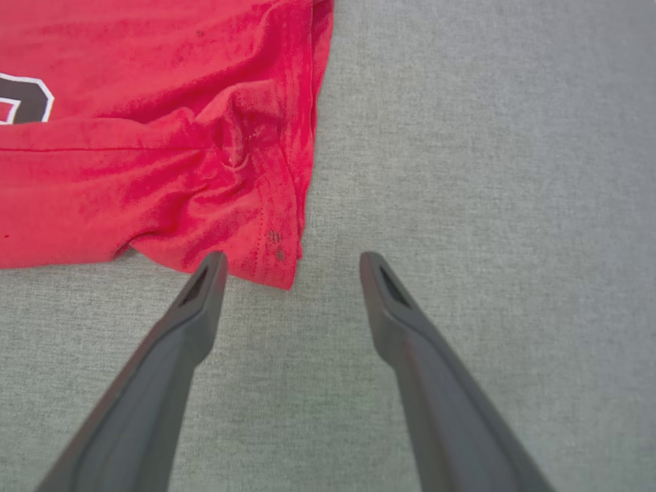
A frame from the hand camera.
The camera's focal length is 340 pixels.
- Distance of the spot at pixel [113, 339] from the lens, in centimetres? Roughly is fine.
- Roughly 14 cm.
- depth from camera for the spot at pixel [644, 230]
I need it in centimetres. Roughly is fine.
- Maybe 21 cm.
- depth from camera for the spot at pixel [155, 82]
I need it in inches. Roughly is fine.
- Depth: 6 in.
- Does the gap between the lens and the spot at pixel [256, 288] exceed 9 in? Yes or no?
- no
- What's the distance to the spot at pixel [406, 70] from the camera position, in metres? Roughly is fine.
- About 0.20 m from the camera.
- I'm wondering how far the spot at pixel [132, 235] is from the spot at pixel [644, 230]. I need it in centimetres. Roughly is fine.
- ~28 cm
